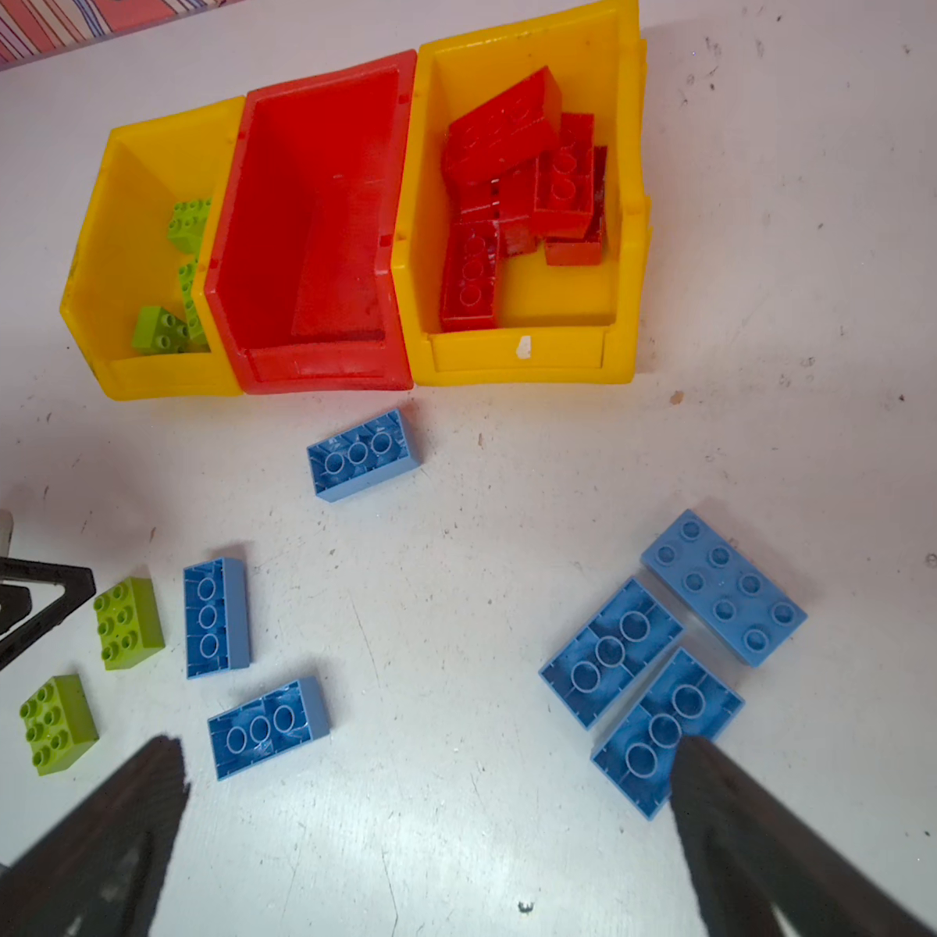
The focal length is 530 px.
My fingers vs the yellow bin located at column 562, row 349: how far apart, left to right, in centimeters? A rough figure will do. Should be 8 cm to the right.
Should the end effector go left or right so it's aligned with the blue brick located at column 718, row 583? Right, judging by the image.
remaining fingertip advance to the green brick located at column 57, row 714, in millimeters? 179 mm forward.
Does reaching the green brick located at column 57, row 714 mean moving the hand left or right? My answer: left.
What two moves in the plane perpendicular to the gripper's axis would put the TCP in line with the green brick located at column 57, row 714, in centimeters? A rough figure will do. It's 23 cm to the left and 20 cm down.
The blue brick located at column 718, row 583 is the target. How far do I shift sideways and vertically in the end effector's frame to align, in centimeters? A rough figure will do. In the end effector's frame, pointing the fingers straight at the blue brick located at column 718, row 583 calls for a shift of 14 cm to the right and 7 cm down.
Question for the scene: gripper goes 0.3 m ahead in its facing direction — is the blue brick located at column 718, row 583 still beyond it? No.
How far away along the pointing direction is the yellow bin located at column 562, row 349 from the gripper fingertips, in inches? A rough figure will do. Close to 8 in.
